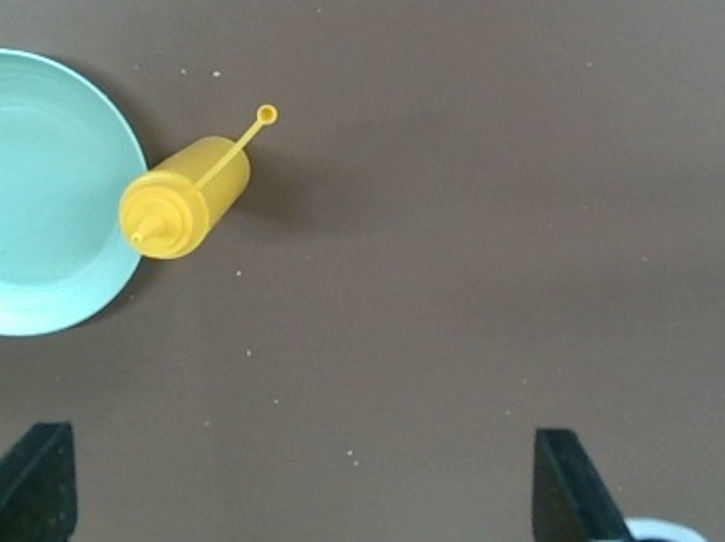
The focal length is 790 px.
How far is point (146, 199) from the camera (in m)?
0.39
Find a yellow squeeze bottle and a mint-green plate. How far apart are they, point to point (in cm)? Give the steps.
Yellow squeeze bottle: pixel (171, 207), depth: about 39.4 cm
Mint-green plate: pixel (1, 158), depth: about 54.3 cm
Difference across the image: about 15.7 cm
Depth difference = 54.3 - 39.4 = 14.9 cm
Distance = sqrt(difference across the image^2 + depth difference^2) = sqrt(15.7^2 + 14.9^2) = 21.6 cm
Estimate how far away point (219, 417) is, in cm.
57.9
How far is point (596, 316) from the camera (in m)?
0.56
